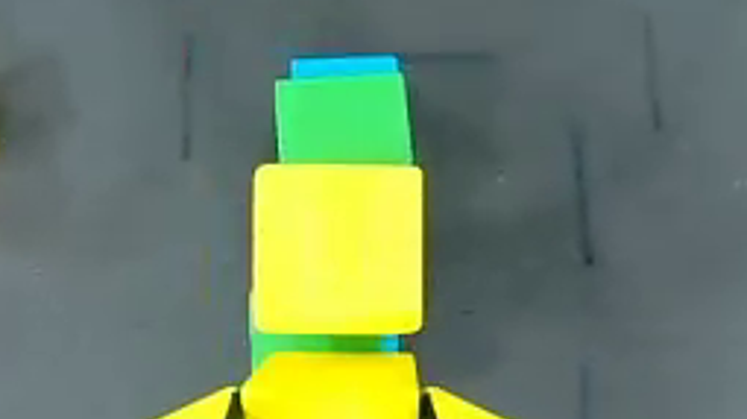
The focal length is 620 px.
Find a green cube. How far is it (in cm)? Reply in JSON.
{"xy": [329, 118], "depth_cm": 14.1}
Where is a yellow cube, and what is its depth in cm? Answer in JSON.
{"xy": [338, 224], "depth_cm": 10.7}
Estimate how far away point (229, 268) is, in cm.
19.4
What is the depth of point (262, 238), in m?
0.107
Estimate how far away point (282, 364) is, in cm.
11.1
